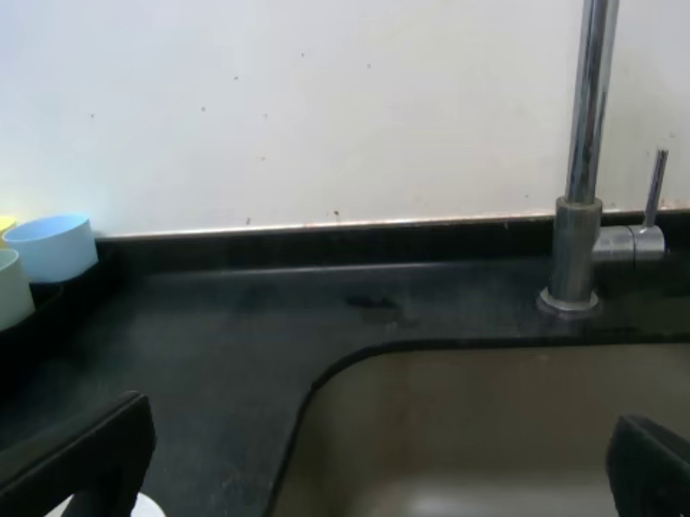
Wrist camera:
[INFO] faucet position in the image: (584, 171)
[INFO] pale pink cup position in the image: Not in frame.
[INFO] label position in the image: No label in this image.
